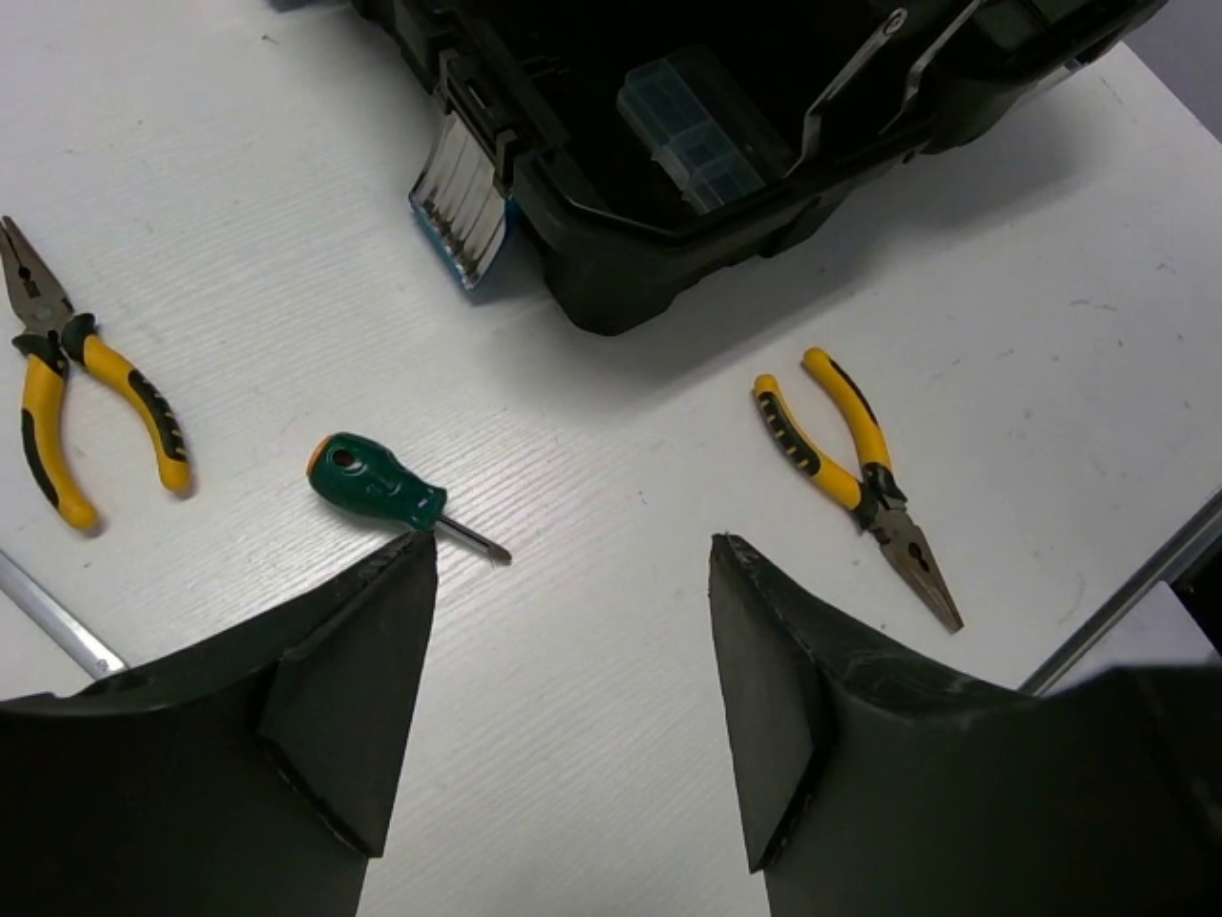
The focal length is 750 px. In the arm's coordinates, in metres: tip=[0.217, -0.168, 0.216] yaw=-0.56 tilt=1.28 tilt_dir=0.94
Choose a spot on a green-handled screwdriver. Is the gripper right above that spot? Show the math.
Green-handled screwdriver: at (354, 469)
Spot straight below the gripper: (482, 671)
Offset right in the image ≈ -0.063 m
Offset up in the image ≈ 0.080 m
Image right, in the arm's axes = (cos(yaw), sin(yaw)) = (cos(-0.56), sin(-0.56)) = (0.847, -0.531)
Image up, in the arm's axes = (-sin(yaw), cos(yaw)) = (0.531, 0.847)
Move = offset right · image right + offset up · image up = -0.063 · (0.847, -0.531) + 0.080 · (0.531, 0.847) = (-0.011, 0.101) m
Goal = tip + move = (0.217, -0.168) + (-0.011, 0.101) = (0.206, -0.067) m
Length of the move = √((-0.011)² + 0.101²) = 0.102 m
Lined up (within 0.02 m)? 0.102 ≥ 0.02, so no
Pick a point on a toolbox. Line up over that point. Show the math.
Toolbox: at (663, 142)
Spot straight below the gripper: (482, 671)
Offset right in the image ≈ 0.082 m
Offset up in the image ≈ 0.297 m
Image right, in the arm's axes = (cos(yaw), sin(yaw)) = (cos(-0.56), sin(-0.56)) = (0.847, -0.531)
Image up, in the arm's axes = (-sin(yaw), cos(yaw)) = (0.531, 0.847)
Move = offset right · image right + offset up · image up = 0.082 · (0.847, -0.531) + 0.297 · (0.531, 0.847) = (0.227, 0.208) m
Goal = tip + move = (0.217, -0.168) + (0.227, 0.208) = (0.444, 0.040) m
Length of the move = √(0.227² + 0.208²) = 0.308 m
Already lined up (within 0.02 m)? 0.308 ≥ 0.02, so no
